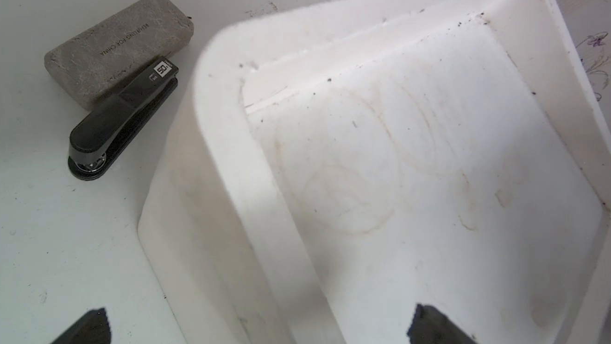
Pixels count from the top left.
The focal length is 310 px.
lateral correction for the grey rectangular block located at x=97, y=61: left
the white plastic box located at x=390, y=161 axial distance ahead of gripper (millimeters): 69
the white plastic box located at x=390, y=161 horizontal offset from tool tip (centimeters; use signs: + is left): -6.1
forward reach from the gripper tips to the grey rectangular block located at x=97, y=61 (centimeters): 27.2
